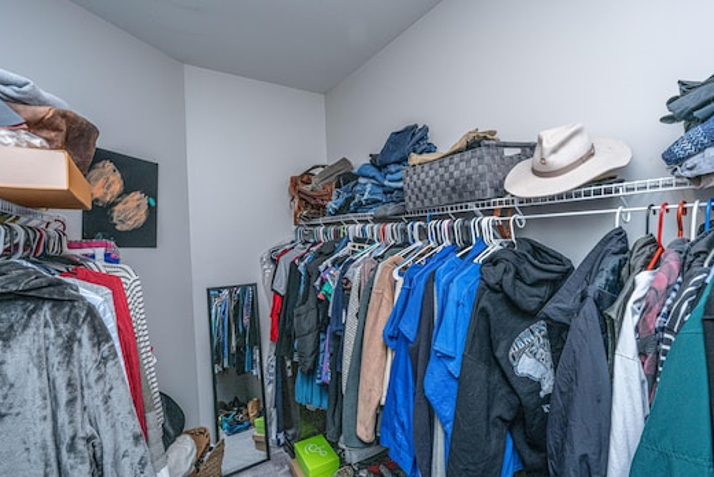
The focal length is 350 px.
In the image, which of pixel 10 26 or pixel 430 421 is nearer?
pixel 430 421

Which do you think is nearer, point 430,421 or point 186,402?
point 430,421

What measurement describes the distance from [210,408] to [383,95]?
7.45 ft

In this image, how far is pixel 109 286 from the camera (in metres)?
1.15

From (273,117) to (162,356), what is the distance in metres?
1.72

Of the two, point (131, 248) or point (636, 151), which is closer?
point (636, 151)

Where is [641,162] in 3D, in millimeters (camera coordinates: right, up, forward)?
(888, 235, 1039)

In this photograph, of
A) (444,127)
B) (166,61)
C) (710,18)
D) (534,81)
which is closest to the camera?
(710,18)

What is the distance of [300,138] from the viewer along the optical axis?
275 centimetres

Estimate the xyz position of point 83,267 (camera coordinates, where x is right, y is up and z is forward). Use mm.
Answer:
(-855, -91, 1179)

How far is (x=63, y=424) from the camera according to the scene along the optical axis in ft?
2.51

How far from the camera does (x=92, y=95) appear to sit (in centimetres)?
177

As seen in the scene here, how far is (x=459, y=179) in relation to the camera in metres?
1.26

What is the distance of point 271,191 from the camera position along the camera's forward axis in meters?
2.63

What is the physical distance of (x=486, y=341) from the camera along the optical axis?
39.3 inches

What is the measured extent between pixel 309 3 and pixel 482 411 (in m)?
1.88

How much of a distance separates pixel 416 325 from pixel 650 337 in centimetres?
65

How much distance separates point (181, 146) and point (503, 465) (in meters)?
2.34

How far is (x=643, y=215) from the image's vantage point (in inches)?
40.3

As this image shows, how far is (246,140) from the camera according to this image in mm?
2535

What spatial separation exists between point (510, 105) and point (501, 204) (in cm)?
48

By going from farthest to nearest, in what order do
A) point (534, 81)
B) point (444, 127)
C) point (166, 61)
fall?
1. point (166, 61)
2. point (444, 127)
3. point (534, 81)

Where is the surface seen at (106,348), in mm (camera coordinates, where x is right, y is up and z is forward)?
(-547, -242, 821)
